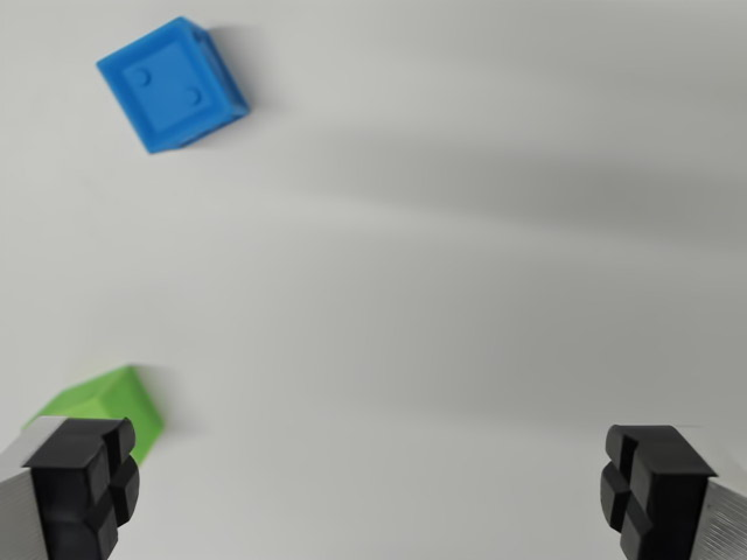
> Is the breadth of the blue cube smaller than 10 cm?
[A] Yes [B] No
A
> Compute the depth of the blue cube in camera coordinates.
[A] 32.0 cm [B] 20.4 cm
A
